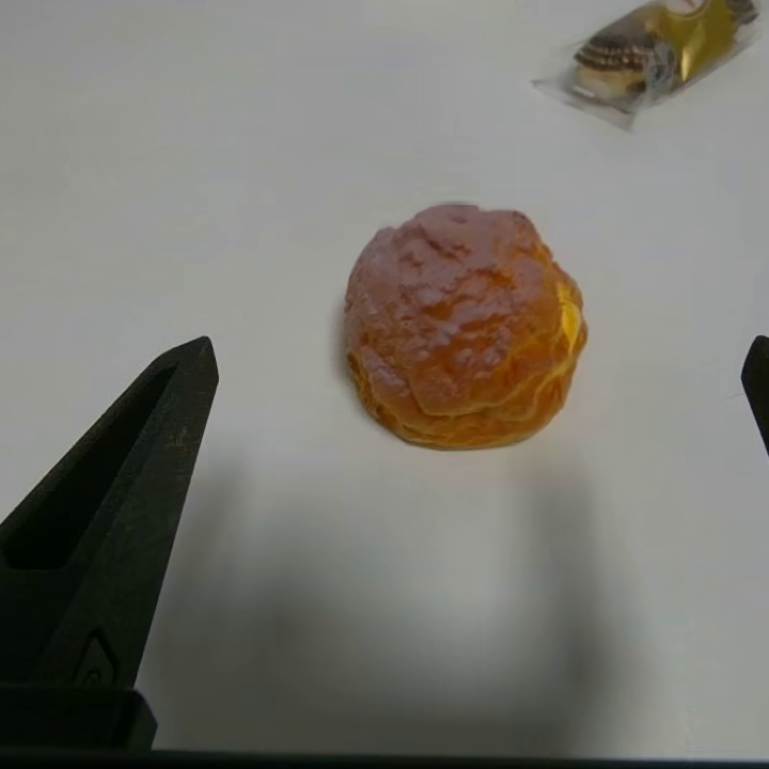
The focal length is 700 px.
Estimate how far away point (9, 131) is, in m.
0.32
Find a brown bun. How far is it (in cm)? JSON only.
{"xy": [467, 329], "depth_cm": 18.1}
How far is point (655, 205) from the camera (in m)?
0.30
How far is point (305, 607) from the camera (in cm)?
18.7
